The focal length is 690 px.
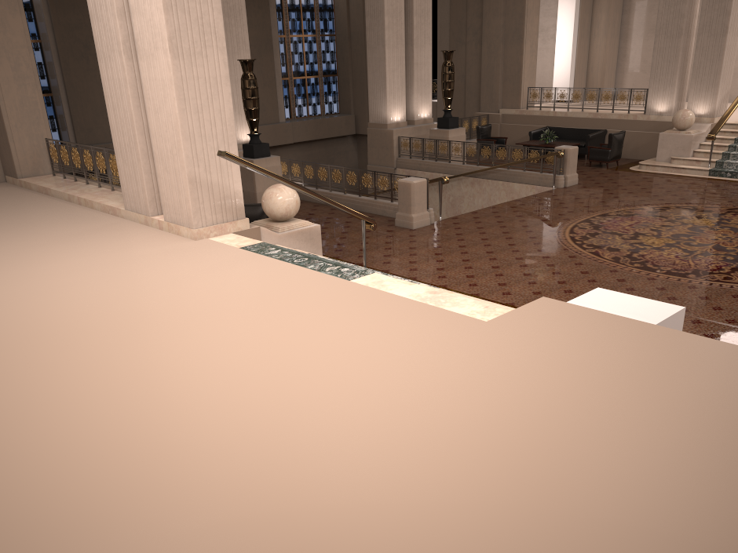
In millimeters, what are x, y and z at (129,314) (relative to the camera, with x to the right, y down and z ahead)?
(-1972, 313, 5728)

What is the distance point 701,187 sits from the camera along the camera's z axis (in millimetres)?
14758

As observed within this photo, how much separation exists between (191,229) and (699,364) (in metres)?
5.62

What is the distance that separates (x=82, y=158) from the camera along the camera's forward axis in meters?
11.1

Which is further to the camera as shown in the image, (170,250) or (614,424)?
(170,250)

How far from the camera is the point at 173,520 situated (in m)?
3.05

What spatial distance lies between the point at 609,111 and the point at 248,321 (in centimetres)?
1669

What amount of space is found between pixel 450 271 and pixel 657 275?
9.09ft

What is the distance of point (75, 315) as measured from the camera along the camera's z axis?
5743mm

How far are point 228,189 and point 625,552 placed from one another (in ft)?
21.2

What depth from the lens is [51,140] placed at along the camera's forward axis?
11811 millimetres

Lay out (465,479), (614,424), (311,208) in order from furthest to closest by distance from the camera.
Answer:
(311,208), (614,424), (465,479)

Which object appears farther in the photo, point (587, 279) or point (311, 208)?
point (311, 208)

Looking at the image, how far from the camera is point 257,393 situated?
4251mm

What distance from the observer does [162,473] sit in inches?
135

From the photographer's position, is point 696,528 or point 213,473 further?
point 213,473

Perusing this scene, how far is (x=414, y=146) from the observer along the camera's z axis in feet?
62.7

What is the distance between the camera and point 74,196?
10.3 meters

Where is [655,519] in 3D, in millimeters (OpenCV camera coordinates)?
(1258, 1063, 2922)

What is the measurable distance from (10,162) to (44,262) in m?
5.69

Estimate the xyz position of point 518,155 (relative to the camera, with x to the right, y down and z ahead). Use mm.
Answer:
(3372, -2697, 16006)

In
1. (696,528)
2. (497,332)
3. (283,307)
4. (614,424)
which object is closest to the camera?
(696,528)

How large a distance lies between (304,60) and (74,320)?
21330 millimetres
